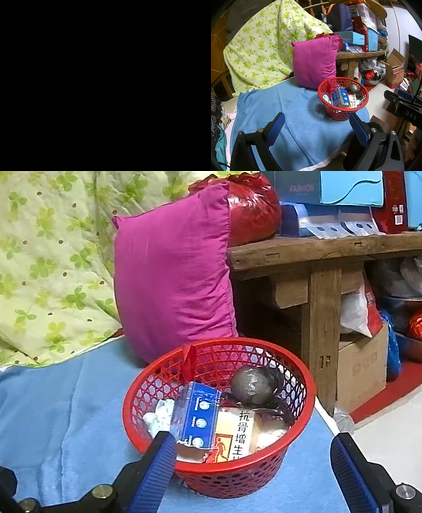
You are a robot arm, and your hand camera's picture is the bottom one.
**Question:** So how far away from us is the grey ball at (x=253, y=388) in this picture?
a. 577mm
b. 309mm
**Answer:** b.

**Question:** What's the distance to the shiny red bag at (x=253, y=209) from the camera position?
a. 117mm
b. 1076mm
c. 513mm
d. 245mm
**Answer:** c.

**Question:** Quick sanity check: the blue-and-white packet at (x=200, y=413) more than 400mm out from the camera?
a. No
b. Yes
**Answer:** a.

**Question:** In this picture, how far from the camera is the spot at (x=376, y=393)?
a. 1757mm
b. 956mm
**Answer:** b.

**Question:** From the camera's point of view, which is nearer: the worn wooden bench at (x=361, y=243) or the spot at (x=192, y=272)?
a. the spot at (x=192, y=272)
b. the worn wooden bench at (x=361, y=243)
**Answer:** a.

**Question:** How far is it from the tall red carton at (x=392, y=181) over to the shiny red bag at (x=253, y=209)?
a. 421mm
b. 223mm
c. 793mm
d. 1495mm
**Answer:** a.

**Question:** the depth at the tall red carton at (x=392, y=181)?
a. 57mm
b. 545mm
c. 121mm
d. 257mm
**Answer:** b.

